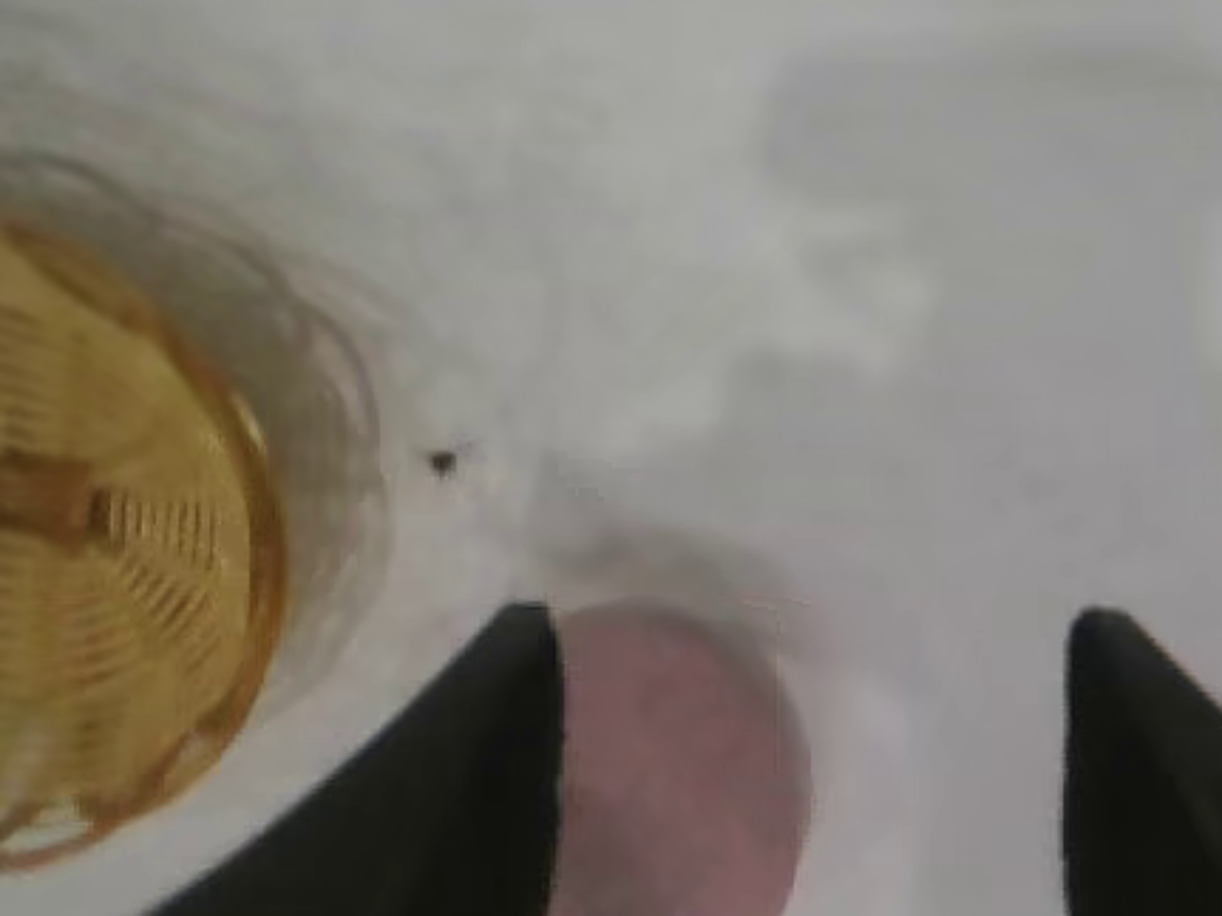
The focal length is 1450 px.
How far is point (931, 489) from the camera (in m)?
0.267
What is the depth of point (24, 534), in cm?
27.6
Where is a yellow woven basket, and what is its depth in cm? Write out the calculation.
Pixel: (94, 551)
Endpoints: (94, 259), (94, 840)
Size in the image = 840 − 259 = 581 px
Physical size ≈ 11.0 cm
Distance = focal length × physical size / size in the image = 1450 × 11.0 / 581 = 27.5 cm
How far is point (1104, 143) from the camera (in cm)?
26.1
